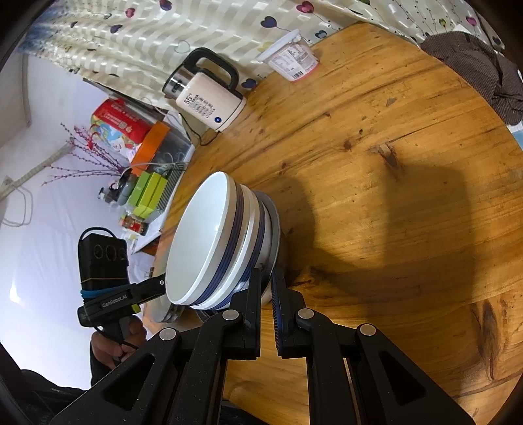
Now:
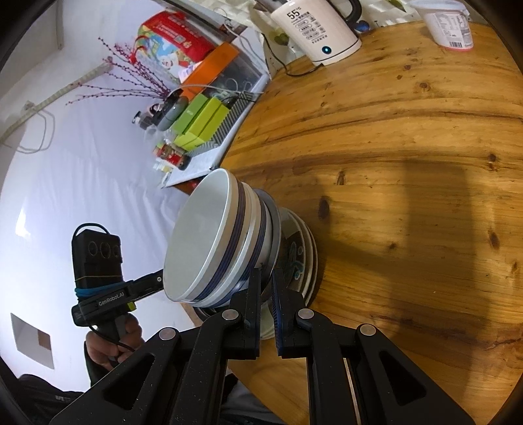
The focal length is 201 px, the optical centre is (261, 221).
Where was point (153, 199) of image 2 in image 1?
hidden
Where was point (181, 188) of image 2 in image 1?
[147, 252]
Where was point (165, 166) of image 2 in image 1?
[131, 234]
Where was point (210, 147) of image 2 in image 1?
[158, 213]
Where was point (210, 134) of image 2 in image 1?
[156, 203]
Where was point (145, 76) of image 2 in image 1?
[102, 156]
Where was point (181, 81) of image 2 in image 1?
[130, 161]
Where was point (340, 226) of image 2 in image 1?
hidden
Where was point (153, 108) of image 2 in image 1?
[111, 187]
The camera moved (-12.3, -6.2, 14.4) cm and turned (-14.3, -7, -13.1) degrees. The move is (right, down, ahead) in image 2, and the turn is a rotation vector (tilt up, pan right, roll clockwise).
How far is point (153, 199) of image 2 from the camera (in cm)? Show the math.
Match in image 1: hidden, so can't triangulate
Depth ≈ 107.5 cm
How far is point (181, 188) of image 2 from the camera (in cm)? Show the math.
Match in image 1: (147, 252)
Lens distortion: too large to triangulate
Depth ≈ 116.2 cm
